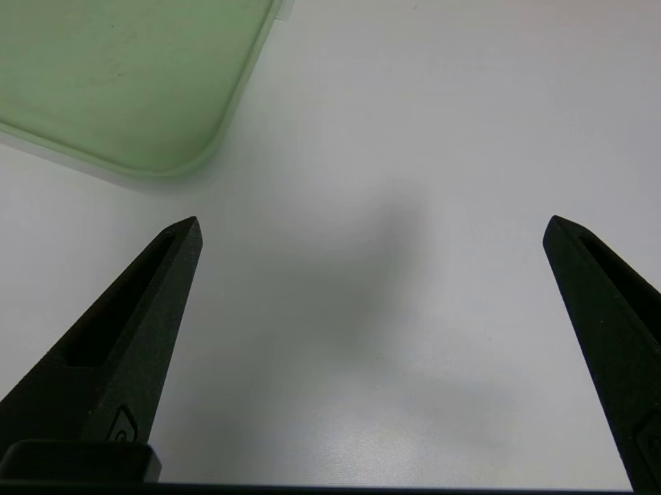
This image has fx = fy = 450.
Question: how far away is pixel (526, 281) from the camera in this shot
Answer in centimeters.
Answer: 23 cm

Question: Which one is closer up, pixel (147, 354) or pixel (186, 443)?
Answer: pixel (147, 354)

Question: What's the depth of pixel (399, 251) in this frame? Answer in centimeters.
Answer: 22 cm

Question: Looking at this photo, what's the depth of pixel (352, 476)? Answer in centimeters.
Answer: 20 cm

